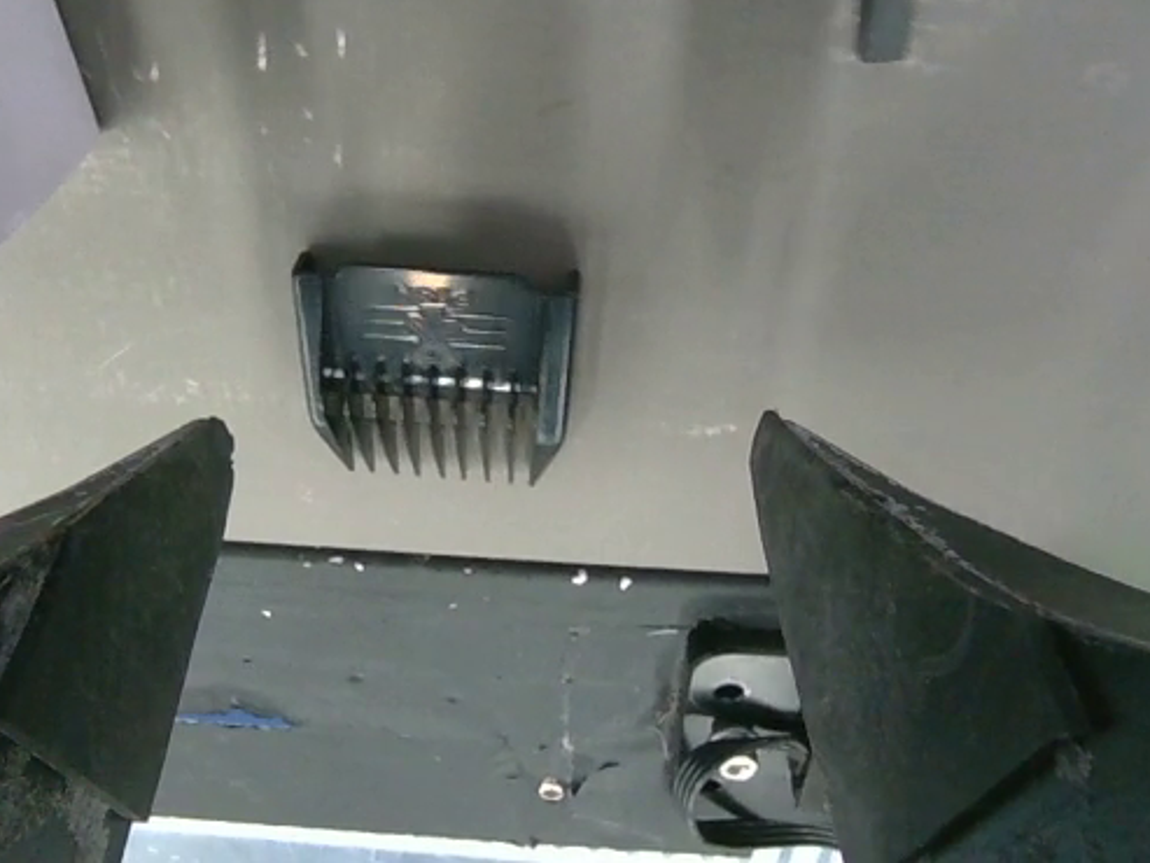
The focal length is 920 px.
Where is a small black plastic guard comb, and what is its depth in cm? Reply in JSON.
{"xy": [446, 367], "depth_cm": 16.3}
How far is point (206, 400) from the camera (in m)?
0.185
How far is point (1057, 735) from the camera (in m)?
0.068
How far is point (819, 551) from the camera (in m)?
0.118
